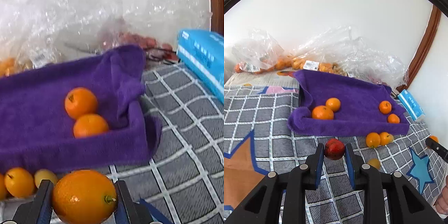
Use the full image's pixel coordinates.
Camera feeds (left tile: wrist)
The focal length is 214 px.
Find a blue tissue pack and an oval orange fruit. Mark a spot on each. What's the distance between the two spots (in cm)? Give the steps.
Blue tissue pack: at (221, 66), depth ≈ 23.1 cm
Oval orange fruit: at (84, 198), depth ≈ 9.7 cm
Offset across the image ≈ 21.8 cm
Depth offset = 23.1 − 9.7 = 13.4 cm
Total distance = √(offset across the image² + depth offset²) = √(21.8² + 13.4²) = 25.6 cm
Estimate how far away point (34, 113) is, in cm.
32.0
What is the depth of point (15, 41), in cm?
42.6
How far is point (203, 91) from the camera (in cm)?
26.4
